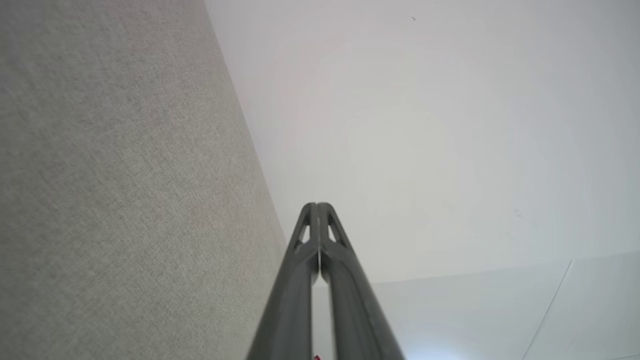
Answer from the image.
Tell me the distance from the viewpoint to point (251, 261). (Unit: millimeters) 306
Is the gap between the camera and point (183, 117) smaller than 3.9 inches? Nope.
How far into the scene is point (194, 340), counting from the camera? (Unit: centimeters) 19.1
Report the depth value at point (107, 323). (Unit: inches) 5.2
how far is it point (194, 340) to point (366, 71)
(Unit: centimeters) 52.7
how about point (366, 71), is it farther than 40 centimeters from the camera Yep.
